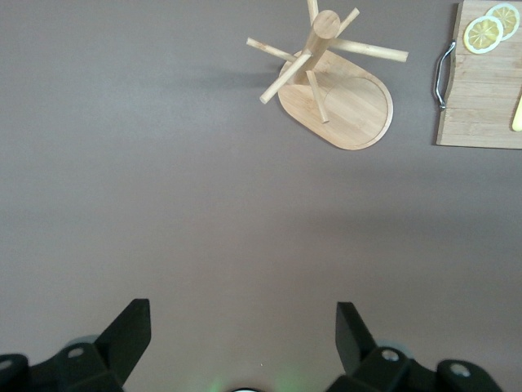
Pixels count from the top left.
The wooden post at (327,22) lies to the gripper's right.
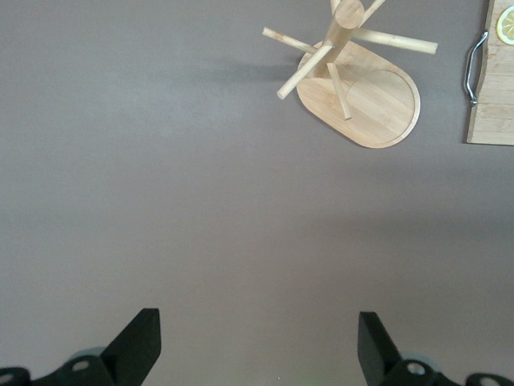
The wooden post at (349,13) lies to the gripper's right.
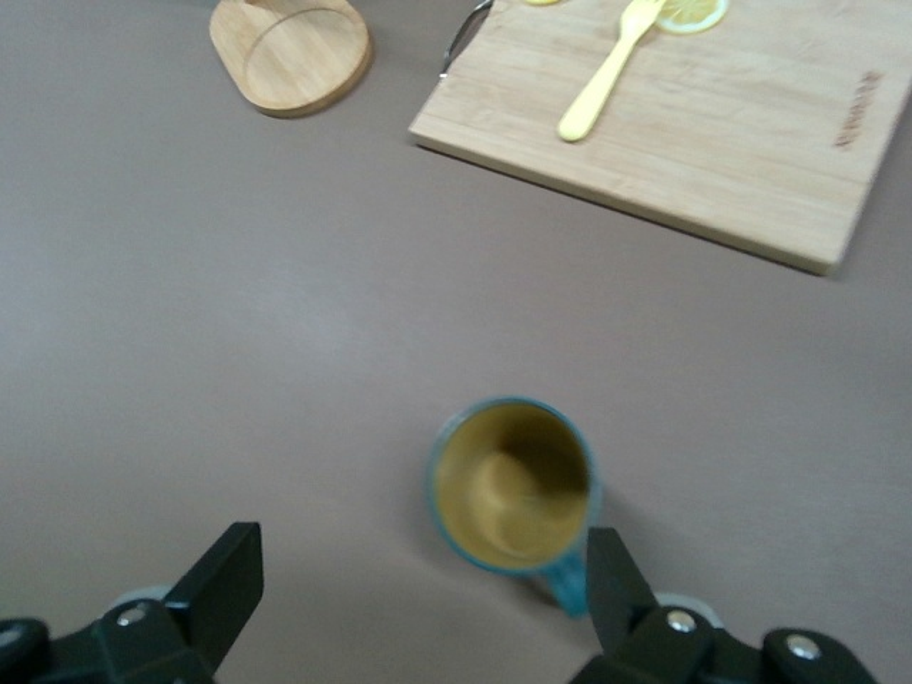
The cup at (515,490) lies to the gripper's right.
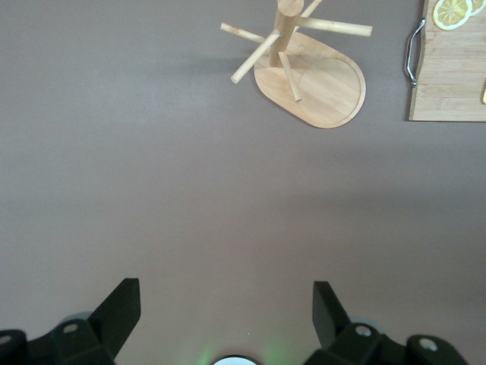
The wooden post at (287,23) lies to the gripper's right.
